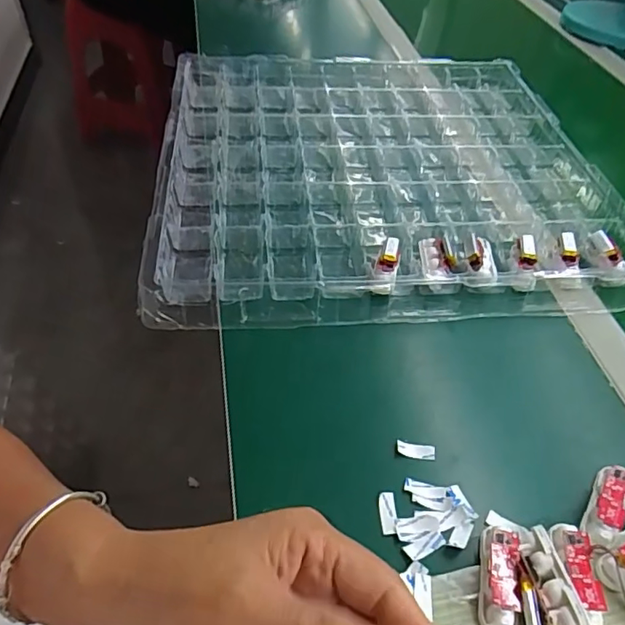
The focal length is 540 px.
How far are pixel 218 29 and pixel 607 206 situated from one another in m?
0.910

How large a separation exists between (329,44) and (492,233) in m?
0.757

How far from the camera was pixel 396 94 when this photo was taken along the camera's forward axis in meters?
0.723

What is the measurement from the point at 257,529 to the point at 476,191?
1.488 ft

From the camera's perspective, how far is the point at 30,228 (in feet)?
5.769

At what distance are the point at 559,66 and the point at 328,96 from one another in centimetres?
71.7

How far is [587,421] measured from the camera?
1.278 feet

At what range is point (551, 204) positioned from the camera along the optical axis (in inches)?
22.74

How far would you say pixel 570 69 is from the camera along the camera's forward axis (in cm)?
113.2

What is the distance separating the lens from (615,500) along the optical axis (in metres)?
0.327

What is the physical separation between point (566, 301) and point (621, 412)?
117 millimetres

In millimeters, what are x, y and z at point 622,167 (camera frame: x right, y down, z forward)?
(689, -321, 1178)

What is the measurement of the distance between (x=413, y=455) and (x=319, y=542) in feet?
0.552

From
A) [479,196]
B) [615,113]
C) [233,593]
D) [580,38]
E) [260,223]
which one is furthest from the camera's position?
[615,113]

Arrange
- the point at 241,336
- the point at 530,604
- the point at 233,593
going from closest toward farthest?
the point at 233,593 < the point at 530,604 < the point at 241,336

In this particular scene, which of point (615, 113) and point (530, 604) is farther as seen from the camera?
point (615, 113)

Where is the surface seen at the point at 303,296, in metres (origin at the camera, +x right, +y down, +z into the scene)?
(-0.007, -0.013, 0.462)

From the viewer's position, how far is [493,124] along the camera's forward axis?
0.684 metres

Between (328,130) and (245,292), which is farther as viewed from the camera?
(328,130)

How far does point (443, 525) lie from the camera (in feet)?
1.080

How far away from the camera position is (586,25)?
3.345ft

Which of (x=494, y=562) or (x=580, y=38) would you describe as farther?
(x=580, y=38)

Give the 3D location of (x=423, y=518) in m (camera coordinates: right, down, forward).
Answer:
(0.070, 0.131, 0.333)
